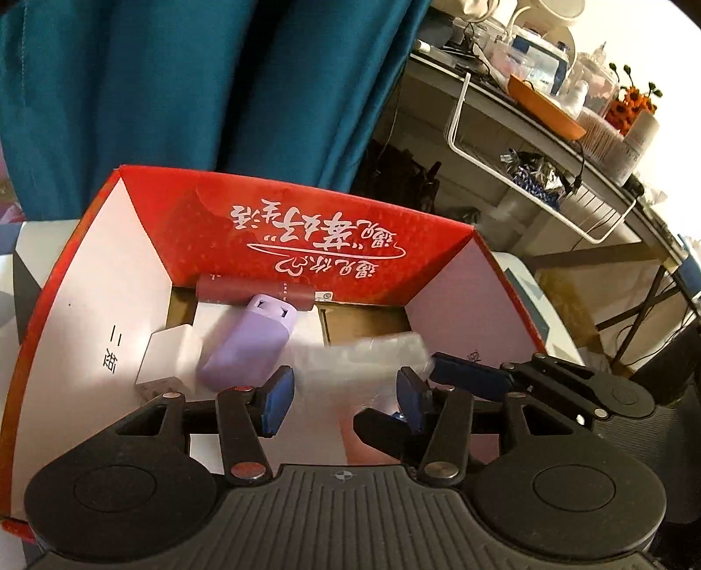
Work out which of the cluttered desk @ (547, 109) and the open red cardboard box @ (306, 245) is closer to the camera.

The open red cardboard box

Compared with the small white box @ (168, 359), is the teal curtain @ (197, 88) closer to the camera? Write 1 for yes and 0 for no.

0

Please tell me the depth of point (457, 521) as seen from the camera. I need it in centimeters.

4.4 centimeters

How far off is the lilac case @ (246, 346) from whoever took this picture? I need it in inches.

8.3 inches

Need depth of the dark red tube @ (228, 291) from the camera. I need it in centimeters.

25.4 centimeters

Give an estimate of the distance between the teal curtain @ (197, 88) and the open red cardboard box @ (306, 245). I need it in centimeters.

17.2 centimeters

